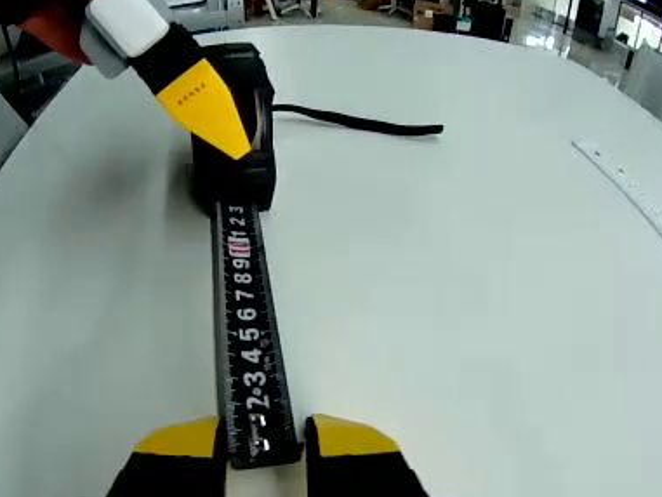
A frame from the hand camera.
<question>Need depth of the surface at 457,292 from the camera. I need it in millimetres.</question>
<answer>I'd say 180 millimetres.</answer>
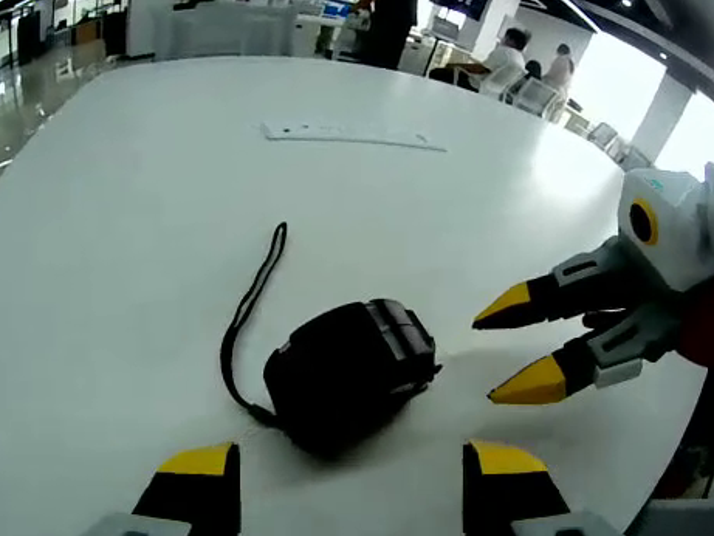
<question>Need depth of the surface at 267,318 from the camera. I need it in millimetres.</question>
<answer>I'd say 228 millimetres.</answer>
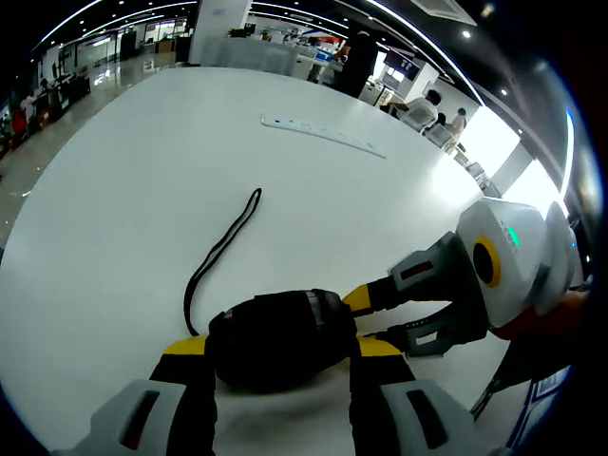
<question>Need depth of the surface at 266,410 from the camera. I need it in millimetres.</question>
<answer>I'd say 119 millimetres.</answer>
